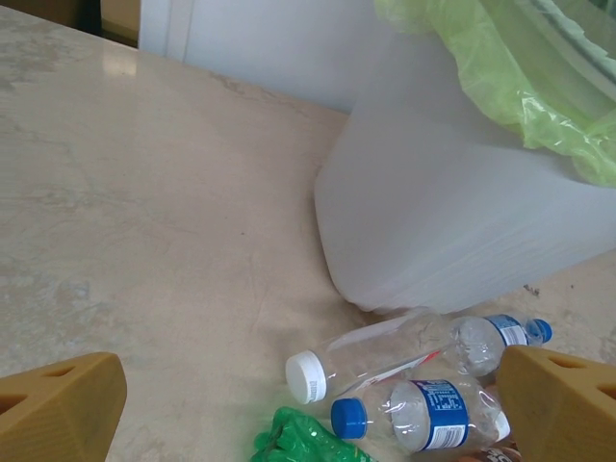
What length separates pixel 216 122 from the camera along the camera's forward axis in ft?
1.58

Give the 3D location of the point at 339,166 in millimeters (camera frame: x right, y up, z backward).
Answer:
(37, 65, -394)

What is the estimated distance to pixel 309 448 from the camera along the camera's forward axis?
0.28 meters

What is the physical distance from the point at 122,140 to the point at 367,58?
0.36m

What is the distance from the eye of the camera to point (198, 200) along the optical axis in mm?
408

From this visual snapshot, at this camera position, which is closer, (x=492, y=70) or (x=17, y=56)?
(x=492, y=70)

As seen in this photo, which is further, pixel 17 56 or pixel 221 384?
pixel 17 56

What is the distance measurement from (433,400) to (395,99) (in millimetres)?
256

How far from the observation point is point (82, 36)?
471 millimetres

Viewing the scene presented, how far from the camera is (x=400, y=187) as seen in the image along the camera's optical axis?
0.958 feet

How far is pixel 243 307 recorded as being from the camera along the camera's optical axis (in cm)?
36.2

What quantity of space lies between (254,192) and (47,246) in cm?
21.2

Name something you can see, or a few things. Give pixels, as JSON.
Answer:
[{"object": "clear white-capped bottle", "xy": [371, 357]}]

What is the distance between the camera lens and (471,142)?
0.22m

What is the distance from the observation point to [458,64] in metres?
0.20

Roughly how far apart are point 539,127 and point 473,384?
29.2 centimetres

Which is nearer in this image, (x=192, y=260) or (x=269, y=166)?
(x=192, y=260)

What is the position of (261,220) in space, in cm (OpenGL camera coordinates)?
(-4.8, 0.9, -42.6)
